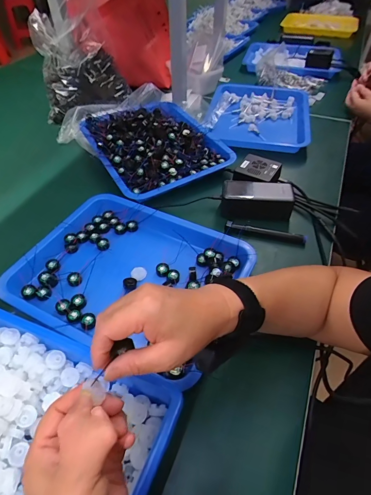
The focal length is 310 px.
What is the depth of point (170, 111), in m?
0.675
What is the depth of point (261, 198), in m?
0.561
